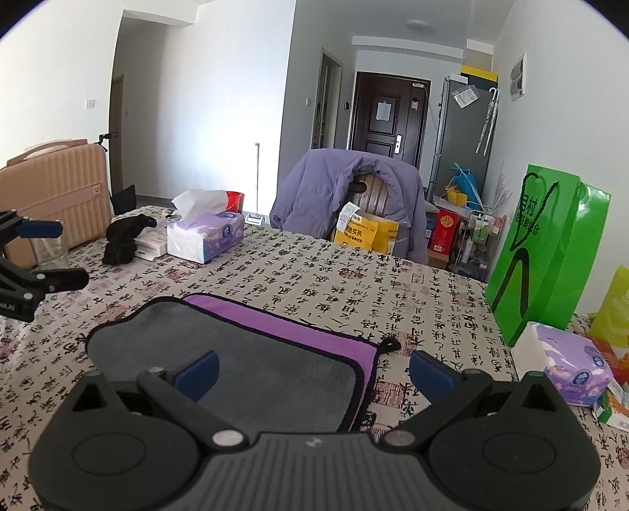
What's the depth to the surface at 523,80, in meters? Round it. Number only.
1.2
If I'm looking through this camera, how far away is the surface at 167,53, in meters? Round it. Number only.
2.4
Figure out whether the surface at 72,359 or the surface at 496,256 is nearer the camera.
surface at 72,359
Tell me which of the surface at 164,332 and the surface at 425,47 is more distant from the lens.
surface at 425,47
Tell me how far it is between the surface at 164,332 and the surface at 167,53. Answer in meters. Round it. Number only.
4.0
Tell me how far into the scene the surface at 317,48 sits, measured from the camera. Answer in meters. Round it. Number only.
2.5
